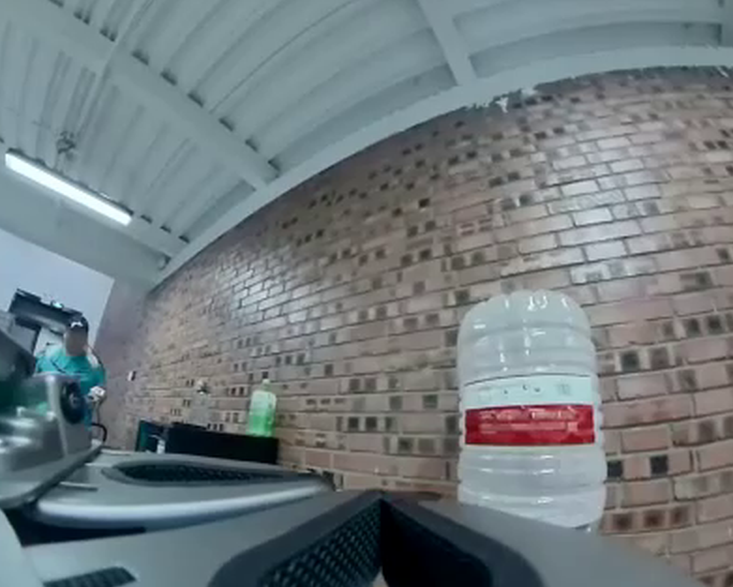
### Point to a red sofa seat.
I can't find the red sofa seat in this picture.

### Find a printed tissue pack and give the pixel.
This photo doesn't show any printed tissue pack.

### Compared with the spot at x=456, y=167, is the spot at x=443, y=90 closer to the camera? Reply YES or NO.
NO

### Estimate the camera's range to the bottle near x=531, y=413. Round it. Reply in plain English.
The bottle near x=531, y=413 lies at roughly 0.32 m from the camera.

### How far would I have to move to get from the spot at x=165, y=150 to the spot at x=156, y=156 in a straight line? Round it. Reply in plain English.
In the real scene, the spot at x=165, y=150 and the spot at x=156, y=156 are separated by 0.12 m, point to point.

